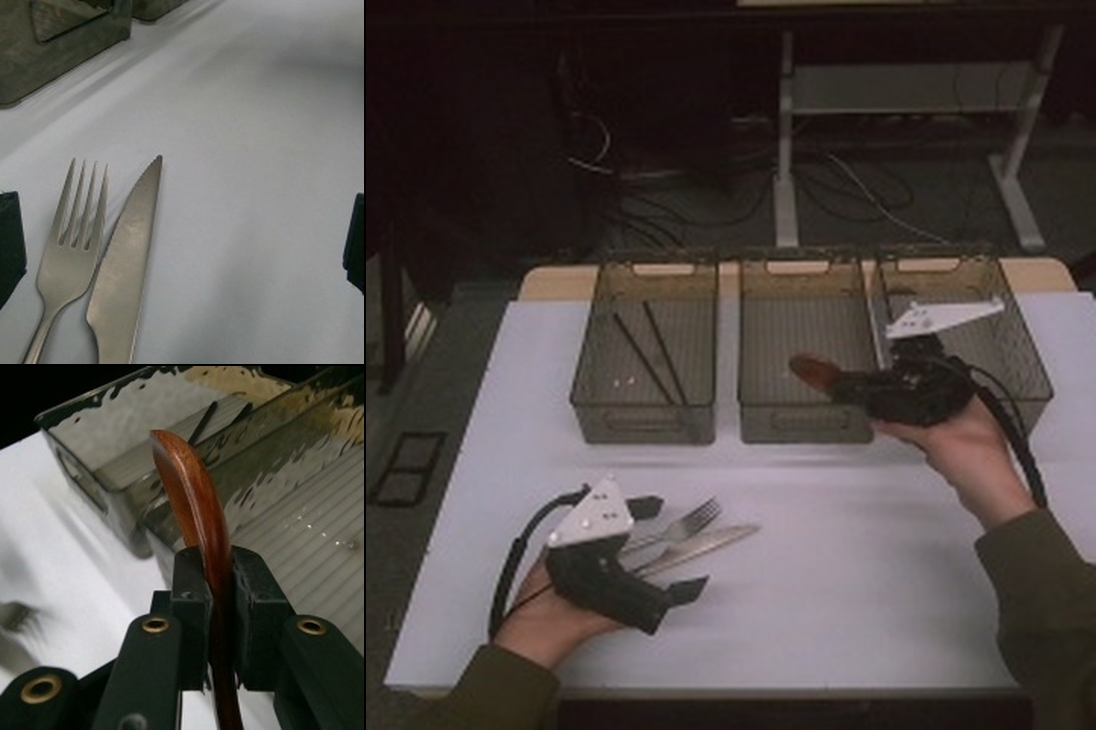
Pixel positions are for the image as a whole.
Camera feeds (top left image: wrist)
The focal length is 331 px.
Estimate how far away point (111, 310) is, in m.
0.132
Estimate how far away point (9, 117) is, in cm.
21.0
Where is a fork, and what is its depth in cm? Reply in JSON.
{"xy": [72, 243], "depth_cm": 15.5}
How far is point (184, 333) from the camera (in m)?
0.132
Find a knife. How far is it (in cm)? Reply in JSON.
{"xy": [126, 257], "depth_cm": 14.9}
